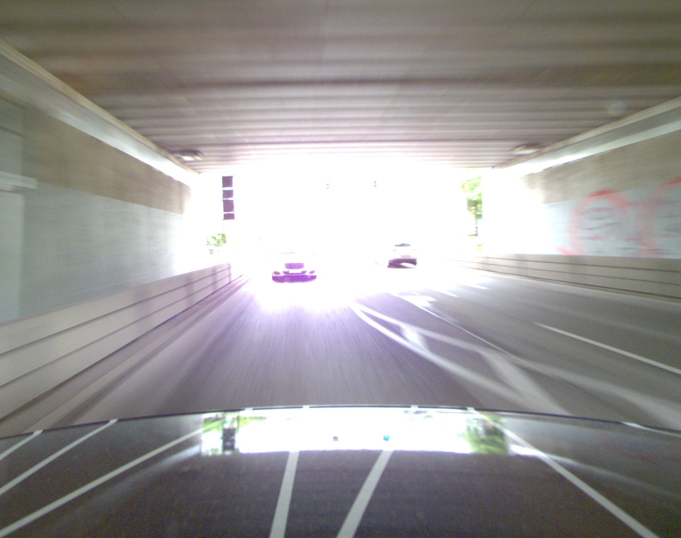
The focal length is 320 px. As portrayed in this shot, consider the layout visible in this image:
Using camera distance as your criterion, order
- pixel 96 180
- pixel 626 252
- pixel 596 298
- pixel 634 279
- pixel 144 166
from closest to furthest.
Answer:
pixel 96 180
pixel 634 279
pixel 596 298
pixel 144 166
pixel 626 252

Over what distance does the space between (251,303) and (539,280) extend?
873 centimetres

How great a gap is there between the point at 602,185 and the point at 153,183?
14535 millimetres

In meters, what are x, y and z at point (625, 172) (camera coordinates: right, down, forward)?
(8.30, -2.91, 10.33)

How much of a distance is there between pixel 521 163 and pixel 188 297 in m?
14.7

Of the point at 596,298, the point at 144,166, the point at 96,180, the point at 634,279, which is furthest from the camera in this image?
the point at 144,166

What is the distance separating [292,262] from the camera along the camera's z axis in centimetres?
1277

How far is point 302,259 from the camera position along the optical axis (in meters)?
13.2

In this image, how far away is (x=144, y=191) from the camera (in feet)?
30.2

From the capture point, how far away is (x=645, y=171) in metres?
9.79

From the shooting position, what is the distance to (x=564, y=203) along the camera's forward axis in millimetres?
12626

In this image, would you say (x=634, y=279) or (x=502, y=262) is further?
(x=502, y=262)

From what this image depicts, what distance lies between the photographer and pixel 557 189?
12.8 meters

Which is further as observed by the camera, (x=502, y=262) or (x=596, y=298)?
(x=502, y=262)

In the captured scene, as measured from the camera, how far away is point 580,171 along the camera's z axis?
11.8m

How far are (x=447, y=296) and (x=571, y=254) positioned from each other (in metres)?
6.04

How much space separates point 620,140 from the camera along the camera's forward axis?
10360mm

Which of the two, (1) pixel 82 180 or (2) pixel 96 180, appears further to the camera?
(2) pixel 96 180

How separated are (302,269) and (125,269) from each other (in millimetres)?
6243

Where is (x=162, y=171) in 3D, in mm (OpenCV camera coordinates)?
(-6382, -3430, 10511)

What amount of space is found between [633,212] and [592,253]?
184 cm

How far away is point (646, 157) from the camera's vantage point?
973 cm

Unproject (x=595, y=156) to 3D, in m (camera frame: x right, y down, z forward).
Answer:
(8.14, -3.72, 11.17)
